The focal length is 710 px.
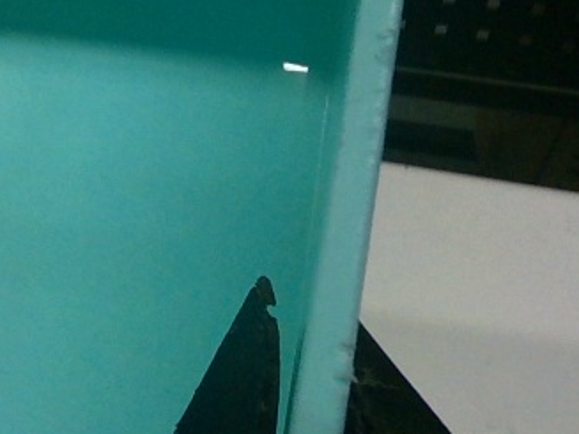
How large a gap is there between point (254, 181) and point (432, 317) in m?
0.181

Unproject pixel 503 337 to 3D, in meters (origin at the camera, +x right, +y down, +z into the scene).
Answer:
(0.092, 0.051, 0.320)

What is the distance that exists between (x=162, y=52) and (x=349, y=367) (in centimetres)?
11.8

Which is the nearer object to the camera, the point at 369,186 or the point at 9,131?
the point at 369,186

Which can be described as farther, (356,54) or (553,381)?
(553,381)

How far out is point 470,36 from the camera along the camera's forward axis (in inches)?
26.30

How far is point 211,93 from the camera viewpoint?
17.1cm

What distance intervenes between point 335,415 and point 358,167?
0.025 meters

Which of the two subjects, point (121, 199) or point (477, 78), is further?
point (477, 78)

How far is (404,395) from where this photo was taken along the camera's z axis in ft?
0.266

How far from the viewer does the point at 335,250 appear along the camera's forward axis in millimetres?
75

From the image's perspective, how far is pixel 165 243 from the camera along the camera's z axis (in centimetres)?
16.5

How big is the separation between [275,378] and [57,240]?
0.101 metres

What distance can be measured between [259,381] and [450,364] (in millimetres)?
248

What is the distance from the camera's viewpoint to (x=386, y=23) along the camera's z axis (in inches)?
2.65

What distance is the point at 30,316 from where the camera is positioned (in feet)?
0.537

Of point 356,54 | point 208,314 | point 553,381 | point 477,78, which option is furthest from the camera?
point 477,78

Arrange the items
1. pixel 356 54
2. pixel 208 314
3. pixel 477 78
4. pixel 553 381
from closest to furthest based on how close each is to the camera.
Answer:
pixel 356 54 → pixel 208 314 → pixel 553 381 → pixel 477 78

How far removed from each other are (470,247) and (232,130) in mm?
204

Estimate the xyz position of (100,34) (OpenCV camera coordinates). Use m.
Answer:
(-0.048, -0.046, 0.174)

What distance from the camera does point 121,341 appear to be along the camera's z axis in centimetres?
16.2

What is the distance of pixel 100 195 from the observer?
0.168 m

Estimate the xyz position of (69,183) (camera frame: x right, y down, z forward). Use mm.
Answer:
(-53, -8, 168)
